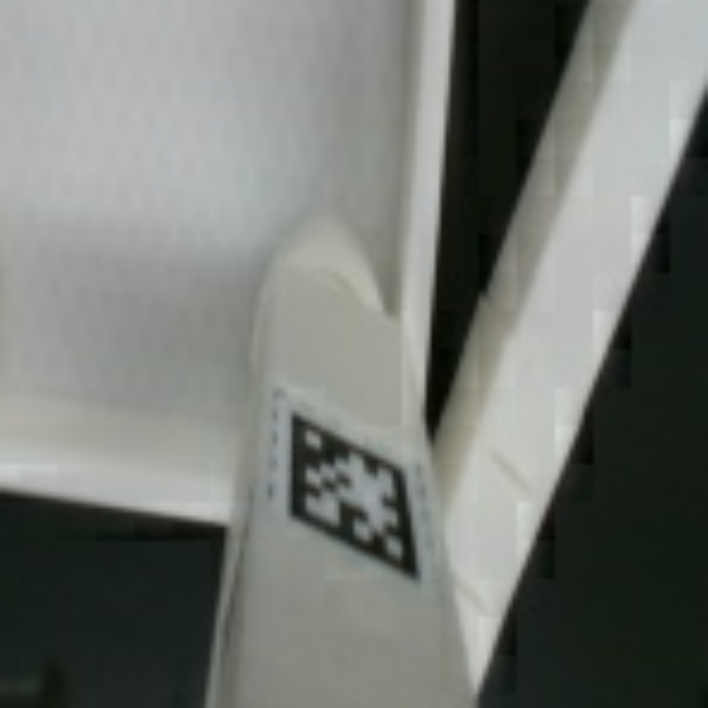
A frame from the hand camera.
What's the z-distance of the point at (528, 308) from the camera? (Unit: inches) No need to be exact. 7 in
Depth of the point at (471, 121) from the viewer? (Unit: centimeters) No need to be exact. 20 cm
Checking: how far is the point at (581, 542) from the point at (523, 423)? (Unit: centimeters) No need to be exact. 5 cm
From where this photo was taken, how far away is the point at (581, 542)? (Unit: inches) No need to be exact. 9 in
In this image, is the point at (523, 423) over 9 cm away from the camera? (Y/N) Y
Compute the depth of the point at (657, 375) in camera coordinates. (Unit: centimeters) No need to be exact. 21 cm
